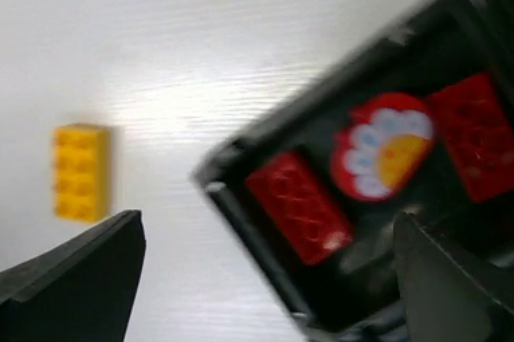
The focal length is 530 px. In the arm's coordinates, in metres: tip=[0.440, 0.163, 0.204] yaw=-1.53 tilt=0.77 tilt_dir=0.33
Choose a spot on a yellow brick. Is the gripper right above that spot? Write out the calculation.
Yellow brick: at (79, 146)
Where the gripper would land: (350, 156)
Offset right in the image ≈ -0.183 m
Offset up in the image ≈ -0.004 m
Image right, in the arm's axes = (cos(yaw), sin(yaw)) = (cos(-1.53), sin(-1.53)) = (0.041, -0.999)
Image up, in the arm's axes = (-sin(yaw), cos(yaw)) = (0.999, 0.041)
Move = offset right × image right + offset up × image up = -0.183 × (0.041, -0.999) + (-0.004) × (0.999, 0.041) = (-0.011, 0.183) m
Goal = tip + move = (0.440, 0.163) + (-0.011, 0.183) = (0.429, 0.346) m
Distance to move = √((-0.011)² + 0.183²) = 0.183 m
Lined up (within 0.02 m)? 0.183 ≥ 0.02, so no
